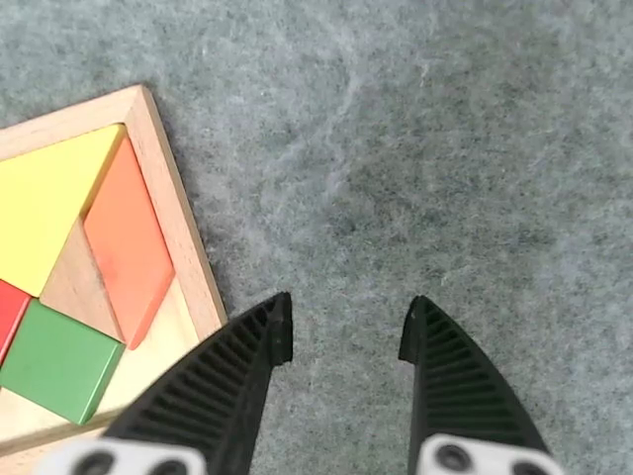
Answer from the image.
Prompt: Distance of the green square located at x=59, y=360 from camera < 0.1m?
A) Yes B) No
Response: B

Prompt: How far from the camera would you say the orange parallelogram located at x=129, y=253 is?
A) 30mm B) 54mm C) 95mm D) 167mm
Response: D

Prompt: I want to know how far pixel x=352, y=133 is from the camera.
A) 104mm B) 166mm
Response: B

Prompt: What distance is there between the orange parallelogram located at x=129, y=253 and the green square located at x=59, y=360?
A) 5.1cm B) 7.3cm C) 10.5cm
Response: A

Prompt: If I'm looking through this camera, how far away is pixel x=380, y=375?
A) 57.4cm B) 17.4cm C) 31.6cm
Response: B

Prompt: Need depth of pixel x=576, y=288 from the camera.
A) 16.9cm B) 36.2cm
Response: A

